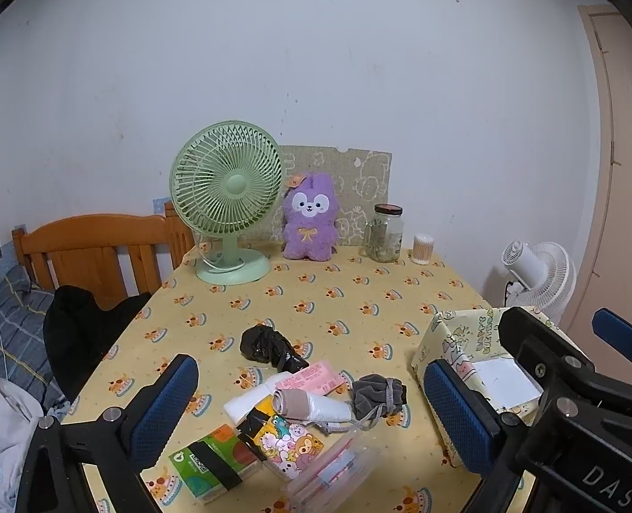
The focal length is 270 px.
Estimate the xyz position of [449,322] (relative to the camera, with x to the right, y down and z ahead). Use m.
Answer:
(0.161, 0.076, 0.295)

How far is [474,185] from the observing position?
2.465 feet

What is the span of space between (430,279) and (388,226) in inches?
6.63

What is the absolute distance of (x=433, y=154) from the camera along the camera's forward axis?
2.349 feet

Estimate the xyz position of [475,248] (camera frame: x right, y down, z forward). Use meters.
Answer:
(0.547, -0.037, 0.831)

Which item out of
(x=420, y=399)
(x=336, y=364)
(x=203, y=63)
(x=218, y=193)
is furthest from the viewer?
(x=203, y=63)

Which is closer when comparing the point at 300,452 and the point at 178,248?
the point at 300,452

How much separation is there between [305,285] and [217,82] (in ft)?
1.959

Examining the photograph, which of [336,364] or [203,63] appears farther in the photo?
[203,63]

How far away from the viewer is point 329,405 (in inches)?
9.93

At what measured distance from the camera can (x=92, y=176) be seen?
650mm

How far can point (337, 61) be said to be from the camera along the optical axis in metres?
0.608

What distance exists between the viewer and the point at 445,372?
90 millimetres

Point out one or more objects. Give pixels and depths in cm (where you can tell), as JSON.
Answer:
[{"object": "clear plastic case", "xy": [329, 475]}, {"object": "cartoon pack", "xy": [288, 446], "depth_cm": 20.2}, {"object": "black crumpled bag", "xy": [269, 346], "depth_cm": 32.9}, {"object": "green tissue pack", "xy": [214, 461], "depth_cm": 18.1}]

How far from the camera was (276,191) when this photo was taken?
0.530 m

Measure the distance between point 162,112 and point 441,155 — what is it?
0.821 metres

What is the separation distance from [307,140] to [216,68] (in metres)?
0.342

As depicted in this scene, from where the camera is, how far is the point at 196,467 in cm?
17.1
